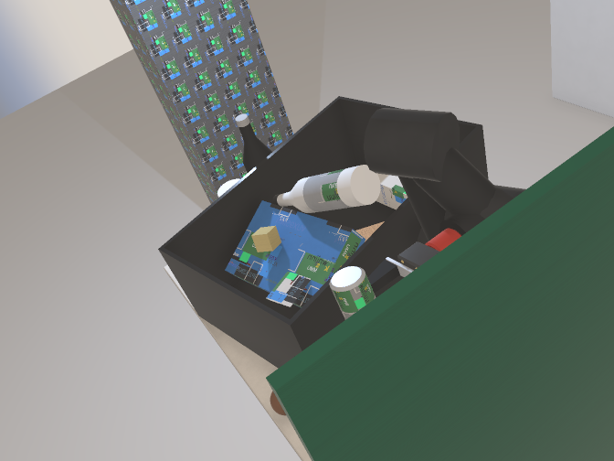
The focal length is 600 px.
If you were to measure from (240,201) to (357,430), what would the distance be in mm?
771

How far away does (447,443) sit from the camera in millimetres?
814

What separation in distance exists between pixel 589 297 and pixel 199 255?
79.3 cm

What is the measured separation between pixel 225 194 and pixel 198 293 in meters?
0.228

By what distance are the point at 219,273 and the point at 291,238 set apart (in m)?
0.219

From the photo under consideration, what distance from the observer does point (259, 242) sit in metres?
1.260

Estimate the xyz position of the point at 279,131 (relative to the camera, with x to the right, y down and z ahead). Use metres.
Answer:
(-0.127, -0.451, 2.738)

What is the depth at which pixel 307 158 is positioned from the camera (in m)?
1.482

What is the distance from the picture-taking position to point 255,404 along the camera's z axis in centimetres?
218.2

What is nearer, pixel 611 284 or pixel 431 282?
pixel 431 282

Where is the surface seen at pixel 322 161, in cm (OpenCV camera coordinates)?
(4.0, -17.5, 152.6)

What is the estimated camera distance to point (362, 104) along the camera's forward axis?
145.5 cm

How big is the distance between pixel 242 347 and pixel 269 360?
89 millimetres

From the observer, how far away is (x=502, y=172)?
107.78 inches

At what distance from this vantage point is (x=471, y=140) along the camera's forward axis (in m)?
1.238

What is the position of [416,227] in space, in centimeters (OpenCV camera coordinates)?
(21.4, -0.6, 118.6)

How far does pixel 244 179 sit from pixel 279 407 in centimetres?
51.5

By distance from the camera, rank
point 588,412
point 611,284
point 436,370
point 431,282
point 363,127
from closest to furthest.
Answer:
point 431,282, point 436,370, point 611,284, point 588,412, point 363,127

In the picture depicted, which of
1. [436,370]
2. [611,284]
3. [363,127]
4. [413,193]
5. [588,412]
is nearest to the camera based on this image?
[436,370]

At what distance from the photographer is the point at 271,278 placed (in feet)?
4.124

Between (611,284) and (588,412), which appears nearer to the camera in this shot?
(611,284)

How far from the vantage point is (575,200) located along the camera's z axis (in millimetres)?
711

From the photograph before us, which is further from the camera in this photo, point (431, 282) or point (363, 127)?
point (363, 127)
